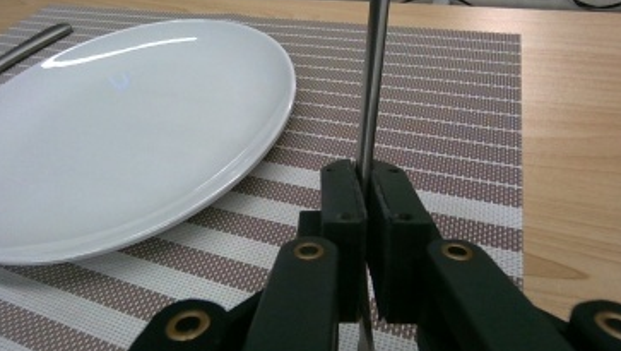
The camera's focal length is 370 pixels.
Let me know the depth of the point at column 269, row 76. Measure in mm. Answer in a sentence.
Judging by eye, the point at column 269, row 76 is 232 mm from the camera.

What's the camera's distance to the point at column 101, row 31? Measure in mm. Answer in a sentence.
The camera's distance to the point at column 101, row 31 comes out to 335 mm.

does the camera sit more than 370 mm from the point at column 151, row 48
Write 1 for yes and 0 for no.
0

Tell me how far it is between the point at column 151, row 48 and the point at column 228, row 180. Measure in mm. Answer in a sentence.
From the point at column 151, row 48 to the point at column 228, row 180 it is 170 mm.

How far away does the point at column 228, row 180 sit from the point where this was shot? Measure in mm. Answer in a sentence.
The camera sees the point at column 228, row 180 at a depth of 168 mm.

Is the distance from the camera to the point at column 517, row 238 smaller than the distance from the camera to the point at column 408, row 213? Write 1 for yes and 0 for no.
0

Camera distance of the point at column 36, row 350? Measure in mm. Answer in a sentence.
From where the picture was taken, the point at column 36, row 350 is about 149 mm away.

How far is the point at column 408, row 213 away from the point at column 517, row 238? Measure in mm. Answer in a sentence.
A straight line from the point at column 408, row 213 to the point at column 517, row 238 would be 100 mm long.

